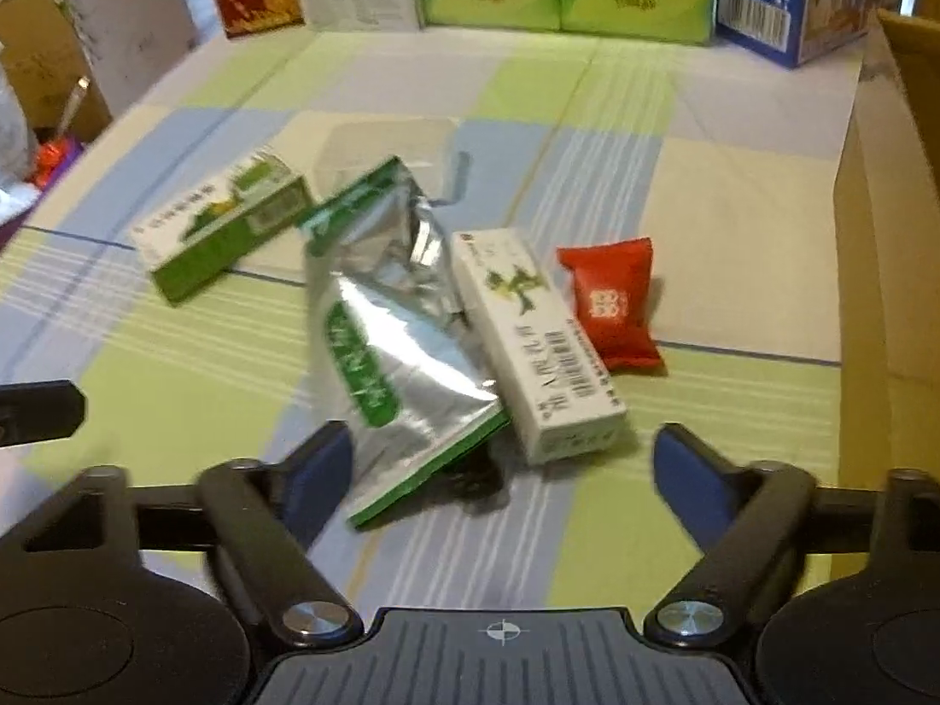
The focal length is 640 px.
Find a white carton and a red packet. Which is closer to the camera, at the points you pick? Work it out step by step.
White carton: pixel (563, 400), depth ≈ 24.9 cm
Red packet: pixel (610, 273), depth ≈ 30.7 cm
Depths: 24.9 < 30.7
Answer: white carton
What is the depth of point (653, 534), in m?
0.241
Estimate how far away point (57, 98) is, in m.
0.997
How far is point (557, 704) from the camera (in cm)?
4.7
